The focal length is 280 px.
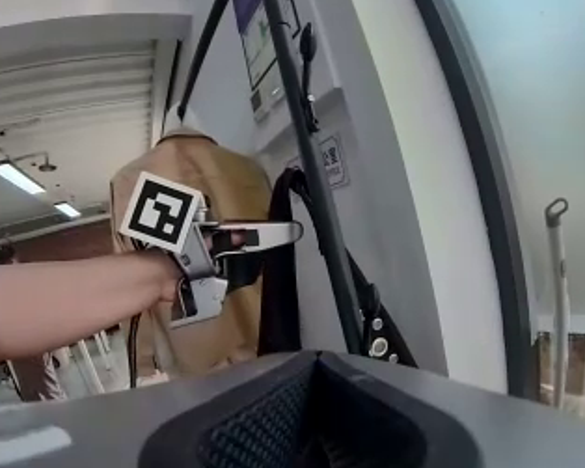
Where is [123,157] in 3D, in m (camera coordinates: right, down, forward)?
(-2.552, -1.104, 3.868)

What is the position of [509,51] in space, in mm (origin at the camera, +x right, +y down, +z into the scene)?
(504, -430, 465)

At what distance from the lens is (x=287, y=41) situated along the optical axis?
11.90 inches

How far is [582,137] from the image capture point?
1.290ft

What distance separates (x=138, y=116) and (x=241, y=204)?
2839mm

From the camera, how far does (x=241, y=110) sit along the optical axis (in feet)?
3.138

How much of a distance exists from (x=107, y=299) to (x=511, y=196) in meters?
0.782

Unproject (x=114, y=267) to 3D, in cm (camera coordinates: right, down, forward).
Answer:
(-19.9, 3.9, 29.2)

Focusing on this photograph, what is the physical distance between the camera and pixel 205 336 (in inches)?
32.22

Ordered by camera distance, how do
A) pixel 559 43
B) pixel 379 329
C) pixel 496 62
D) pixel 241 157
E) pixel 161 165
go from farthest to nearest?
pixel 241 157 > pixel 161 165 > pixel 496 62 > pixel 559 43 > pixel 379 329

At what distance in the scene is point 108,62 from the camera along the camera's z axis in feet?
6.064

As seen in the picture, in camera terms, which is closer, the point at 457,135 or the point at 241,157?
the point at 457,135

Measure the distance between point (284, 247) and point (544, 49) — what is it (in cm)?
70.2

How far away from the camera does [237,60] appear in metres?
0.890

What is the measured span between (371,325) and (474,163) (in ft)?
1.560

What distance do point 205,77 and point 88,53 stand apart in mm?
1306

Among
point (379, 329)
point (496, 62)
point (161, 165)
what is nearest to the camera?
point (379, 329)

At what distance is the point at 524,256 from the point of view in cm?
55.3

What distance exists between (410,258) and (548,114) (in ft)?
1.550

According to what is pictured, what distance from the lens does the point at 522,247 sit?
0.551 meters

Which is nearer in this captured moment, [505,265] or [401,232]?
[401,232]

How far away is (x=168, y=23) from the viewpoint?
1.368 metres
